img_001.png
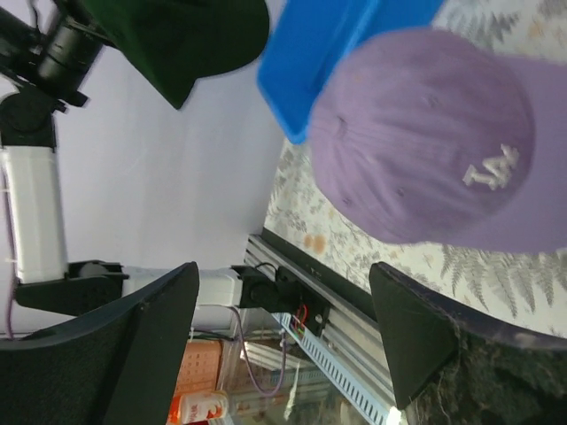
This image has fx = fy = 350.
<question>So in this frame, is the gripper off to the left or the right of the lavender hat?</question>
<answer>left</answer>
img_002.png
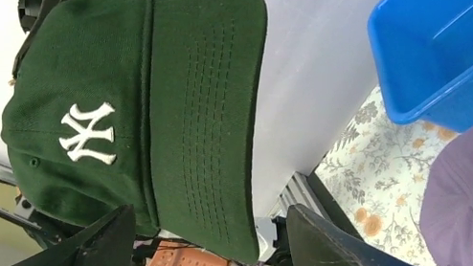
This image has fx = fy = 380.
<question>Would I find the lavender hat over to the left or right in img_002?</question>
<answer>right</answer>
